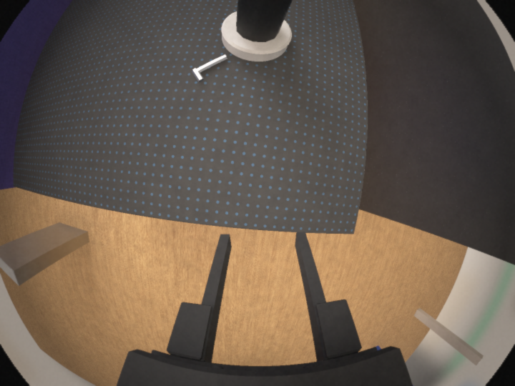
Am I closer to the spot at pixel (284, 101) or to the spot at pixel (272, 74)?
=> The spot at pixel (284, 101).
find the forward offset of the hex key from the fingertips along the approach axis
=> 106 mm.
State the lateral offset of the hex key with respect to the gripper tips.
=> 67 mm left.
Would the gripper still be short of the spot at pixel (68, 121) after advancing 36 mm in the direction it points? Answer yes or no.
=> Yes.
